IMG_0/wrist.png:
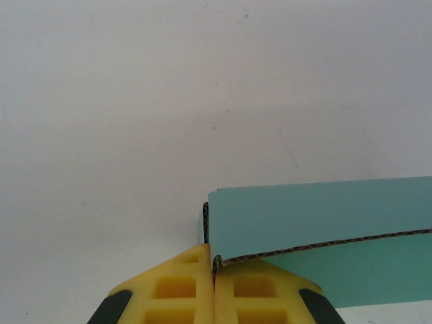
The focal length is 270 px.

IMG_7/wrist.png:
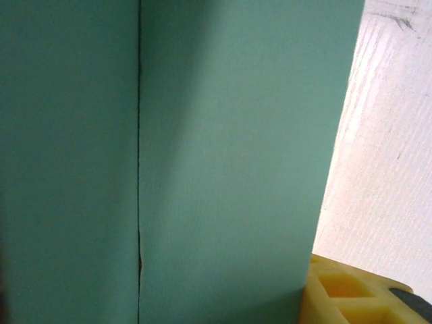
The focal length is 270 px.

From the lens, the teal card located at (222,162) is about 6.1 cm away.
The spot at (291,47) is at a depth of 5.3 cm.
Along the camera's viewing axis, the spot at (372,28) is 14.6 cm out.
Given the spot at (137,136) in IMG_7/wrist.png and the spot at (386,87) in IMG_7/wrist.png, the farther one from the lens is the spot at (386,87) in IMG_7/wrist.png.
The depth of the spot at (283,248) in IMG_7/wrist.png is 6.5 cm.
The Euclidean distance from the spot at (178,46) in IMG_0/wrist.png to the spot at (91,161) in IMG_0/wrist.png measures 12.1 cm.
